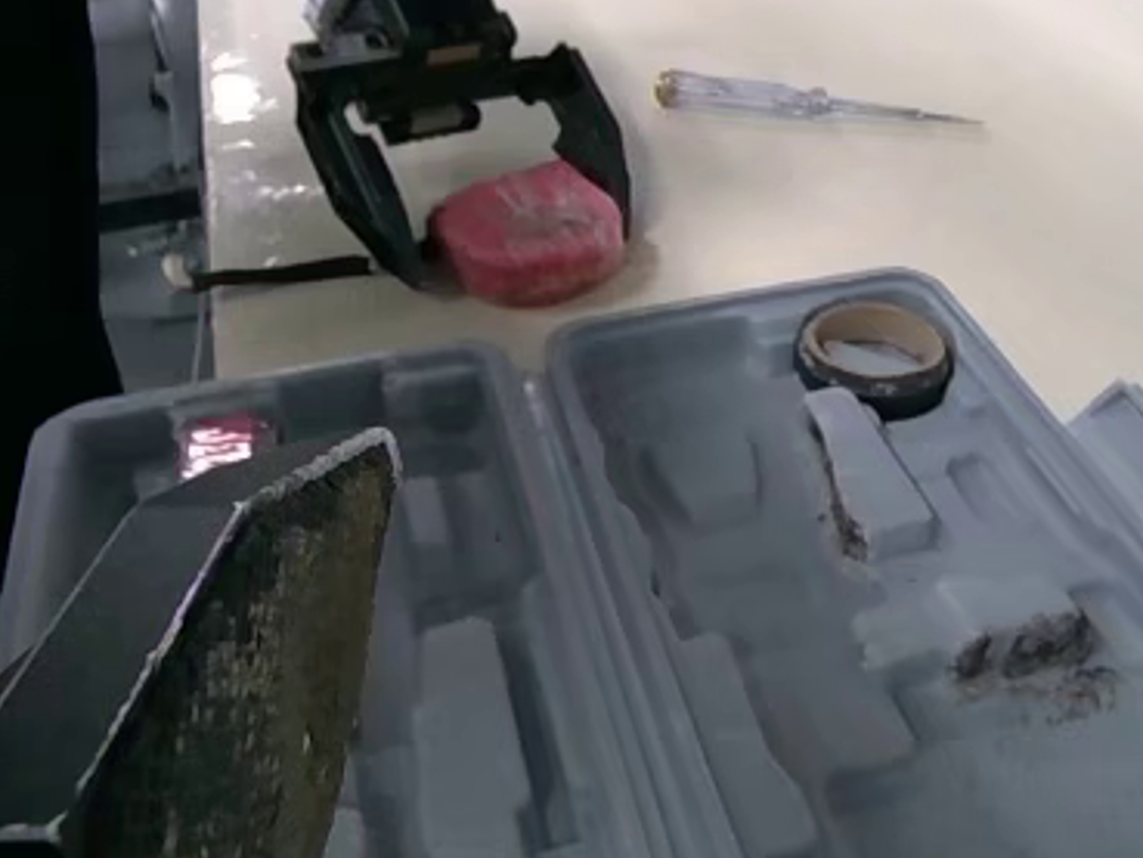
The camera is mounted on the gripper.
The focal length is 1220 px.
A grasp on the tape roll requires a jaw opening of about 43 millimetres.
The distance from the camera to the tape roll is 340 millimetres.
